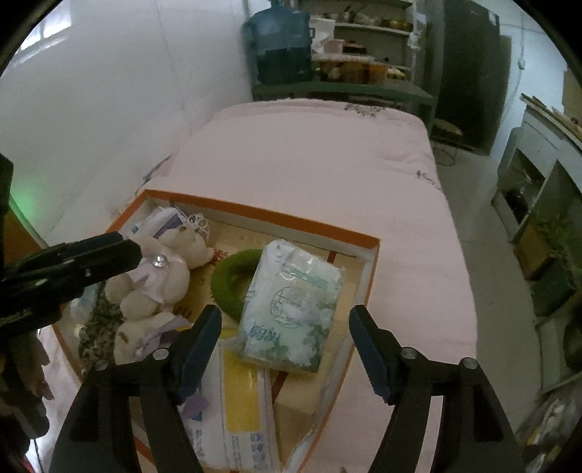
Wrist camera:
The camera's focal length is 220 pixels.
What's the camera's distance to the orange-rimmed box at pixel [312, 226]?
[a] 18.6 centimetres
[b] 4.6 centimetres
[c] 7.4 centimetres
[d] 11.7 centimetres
[a] 18.6 centimetres
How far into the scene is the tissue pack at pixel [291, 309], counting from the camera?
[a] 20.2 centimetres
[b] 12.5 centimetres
[b] 12.5 centimetres
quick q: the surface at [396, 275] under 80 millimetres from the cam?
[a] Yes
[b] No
[b] No
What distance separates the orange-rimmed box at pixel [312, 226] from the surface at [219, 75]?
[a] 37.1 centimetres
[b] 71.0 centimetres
[b] 71.0 centimetres
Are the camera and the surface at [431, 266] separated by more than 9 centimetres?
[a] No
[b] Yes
[b] Yes
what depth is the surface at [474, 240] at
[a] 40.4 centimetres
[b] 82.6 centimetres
[b] 82.6 centimetres
